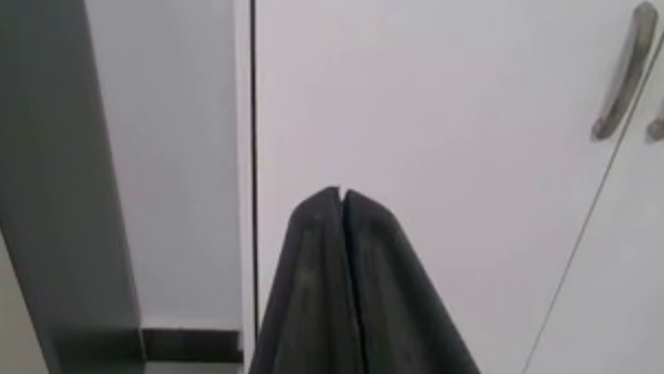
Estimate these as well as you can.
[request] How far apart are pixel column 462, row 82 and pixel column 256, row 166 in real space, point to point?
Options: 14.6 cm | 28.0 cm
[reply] 14.6 cm
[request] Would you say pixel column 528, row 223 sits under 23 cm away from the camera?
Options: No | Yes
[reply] No
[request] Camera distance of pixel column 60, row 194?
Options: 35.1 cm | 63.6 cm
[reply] 63.6 cm
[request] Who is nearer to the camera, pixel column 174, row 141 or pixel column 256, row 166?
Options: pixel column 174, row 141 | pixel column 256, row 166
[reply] pixel column 256, row 166
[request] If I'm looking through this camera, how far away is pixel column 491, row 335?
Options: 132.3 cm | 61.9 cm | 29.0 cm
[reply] 61.9 cm
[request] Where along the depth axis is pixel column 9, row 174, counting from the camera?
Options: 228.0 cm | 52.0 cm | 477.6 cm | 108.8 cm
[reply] 52.0 cm
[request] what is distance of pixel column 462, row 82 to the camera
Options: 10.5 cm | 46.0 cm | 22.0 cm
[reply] 46.0 cm
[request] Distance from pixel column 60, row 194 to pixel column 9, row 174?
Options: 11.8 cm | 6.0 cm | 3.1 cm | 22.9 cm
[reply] 11.8 cm
